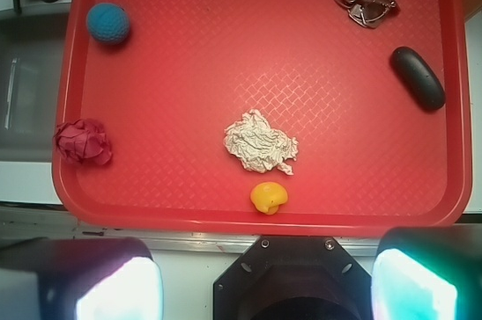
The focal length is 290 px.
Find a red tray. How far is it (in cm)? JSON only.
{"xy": [255, 223], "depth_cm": 27.5}
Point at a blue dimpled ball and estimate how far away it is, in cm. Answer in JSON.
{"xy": [108, 22], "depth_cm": 27.7}
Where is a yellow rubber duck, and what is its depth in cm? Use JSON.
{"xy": [269, 197], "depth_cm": 26.1}
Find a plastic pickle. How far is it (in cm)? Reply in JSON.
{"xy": [417, 77], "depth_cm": 27.3}
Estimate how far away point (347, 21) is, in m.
0.298
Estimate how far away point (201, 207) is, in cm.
29.0
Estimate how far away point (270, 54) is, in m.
0.299
